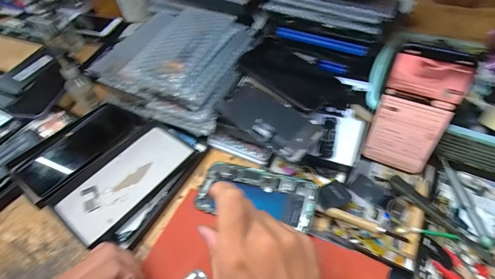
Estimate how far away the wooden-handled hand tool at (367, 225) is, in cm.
30.6
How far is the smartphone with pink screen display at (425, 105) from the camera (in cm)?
33.8
